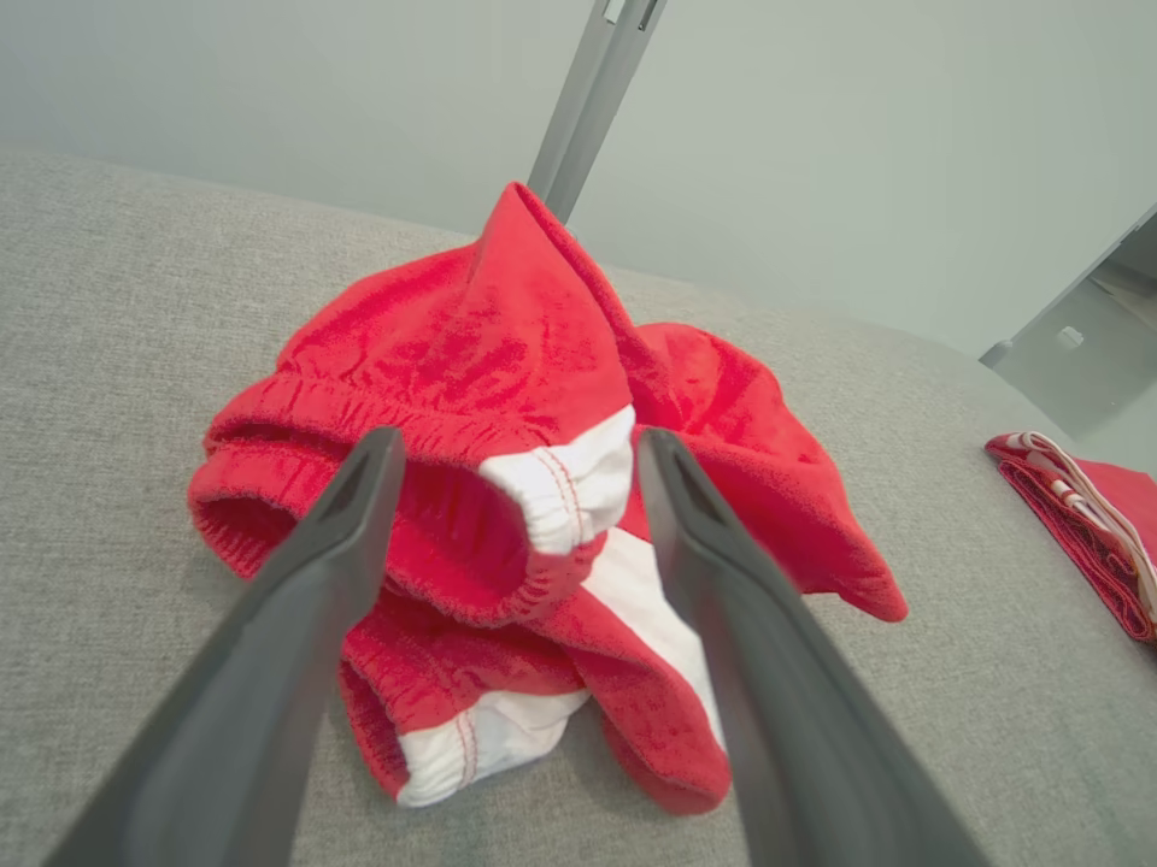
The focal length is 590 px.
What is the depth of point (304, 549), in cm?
7.7
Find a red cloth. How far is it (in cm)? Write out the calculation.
Pixel: (477, 347)
Edges: (361, 280), (726, 789)
Size in the image = √((726 − 361)² + (789 − 280)²) = 626 px
Physical size ≈ 16.8 cm
Depth = focal length × physical size / size in the image = 590 × 16.8 / 626 = 15.8 cm
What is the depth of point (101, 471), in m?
0.174
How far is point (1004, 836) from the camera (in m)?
0.195
